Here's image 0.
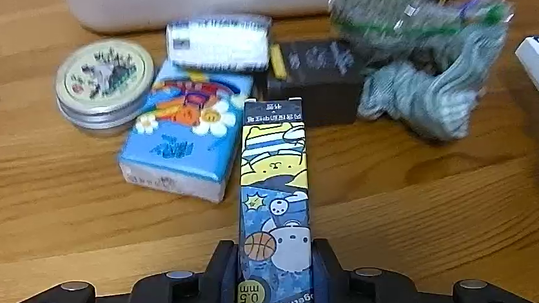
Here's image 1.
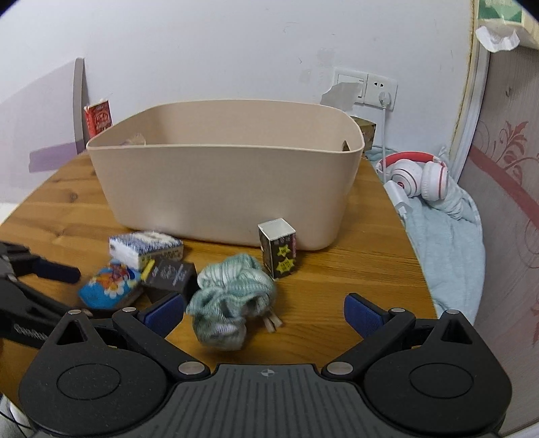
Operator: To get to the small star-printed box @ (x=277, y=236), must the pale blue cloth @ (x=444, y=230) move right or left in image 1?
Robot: Left.
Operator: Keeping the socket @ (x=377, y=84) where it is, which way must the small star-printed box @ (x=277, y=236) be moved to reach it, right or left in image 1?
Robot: Right.
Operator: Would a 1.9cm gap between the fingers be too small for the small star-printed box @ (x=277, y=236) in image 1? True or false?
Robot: True.
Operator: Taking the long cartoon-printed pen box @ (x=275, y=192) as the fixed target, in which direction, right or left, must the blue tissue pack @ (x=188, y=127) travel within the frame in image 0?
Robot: Right.
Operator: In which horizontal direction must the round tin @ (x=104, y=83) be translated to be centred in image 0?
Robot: Right.
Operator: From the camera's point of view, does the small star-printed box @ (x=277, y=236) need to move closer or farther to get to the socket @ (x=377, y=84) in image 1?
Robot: Farther.
